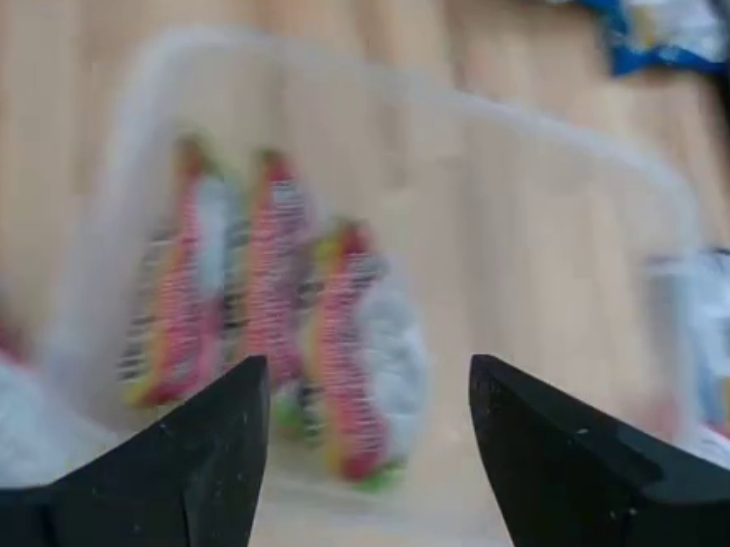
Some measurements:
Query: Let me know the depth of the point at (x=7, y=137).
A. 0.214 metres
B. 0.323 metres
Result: B.
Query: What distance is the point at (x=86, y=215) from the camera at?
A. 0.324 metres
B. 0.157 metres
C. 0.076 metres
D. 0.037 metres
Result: A.
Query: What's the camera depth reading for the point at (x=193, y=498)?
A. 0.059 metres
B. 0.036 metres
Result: A.
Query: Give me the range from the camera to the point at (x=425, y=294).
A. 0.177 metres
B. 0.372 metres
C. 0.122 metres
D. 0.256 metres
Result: B.
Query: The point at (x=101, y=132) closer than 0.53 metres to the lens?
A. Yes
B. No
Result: A.
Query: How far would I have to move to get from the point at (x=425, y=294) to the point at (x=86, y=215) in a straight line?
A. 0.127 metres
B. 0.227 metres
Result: B.
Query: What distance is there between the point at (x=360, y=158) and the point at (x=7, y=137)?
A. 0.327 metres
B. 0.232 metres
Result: B.
